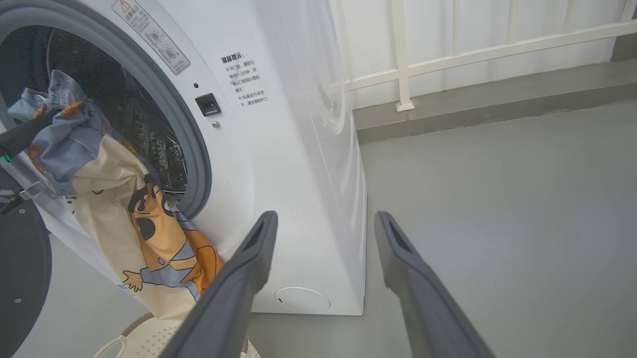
The camera sees the white railing at (403, 65) at a depth of 87 cm.
The point at (292, 223) sits deeper in the scene than the point at (296, 25), by 6 cm.
The picture puts the point at (307, 301) at a depth of 44 cm.
Measured from the camera, the point at (291, 164) is 26 cm away.
